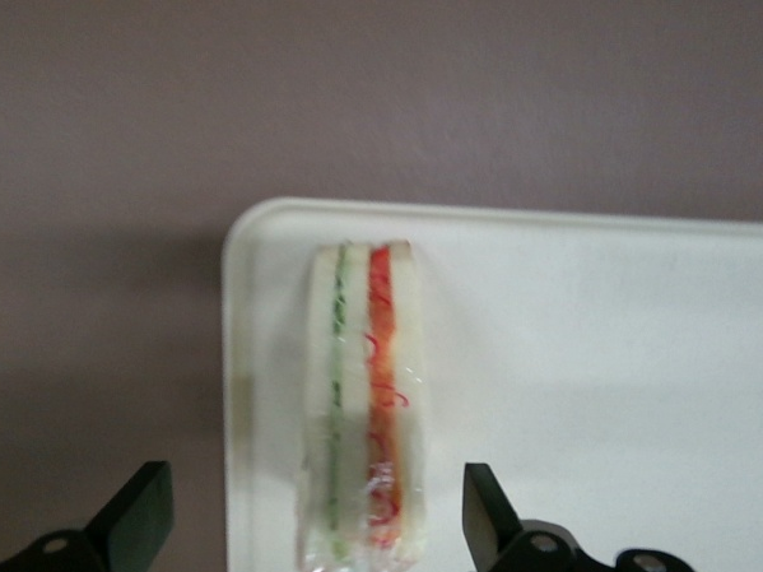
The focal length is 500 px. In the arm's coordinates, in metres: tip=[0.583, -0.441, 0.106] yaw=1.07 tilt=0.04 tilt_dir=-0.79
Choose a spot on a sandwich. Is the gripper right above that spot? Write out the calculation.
Sandwich: at (366, 419)
Going straight down, the gripper lands at: (329, 424)
Offset right in the image ≈ 0.015 m
Offset up in the image ≈ 0.002 m
Image right, in the arm's axes = (cos(yaw), sin(yaw)) = (cos(1.07), sin(1.07)) = (0.480, 0.877)
Image up, in the arm's axes = (-sin(yaw), cos(yaw)) = (-0.877, 0.480)
Move = offset right × image right + offset up × image up = 0.015 × (0.480, 0.877) + 0.002 × (-0.877, 0.480) = (0.005, 0.014) m
New position = tip + move = (0.583, -0.441) + (0.005, 0.014) = (0.588, -0.427) m
Distance to move = √(0.005² + 0.014²) = 0.015 m
Lined up (within 0.02 m)? 0.015 < 0.02, so yes
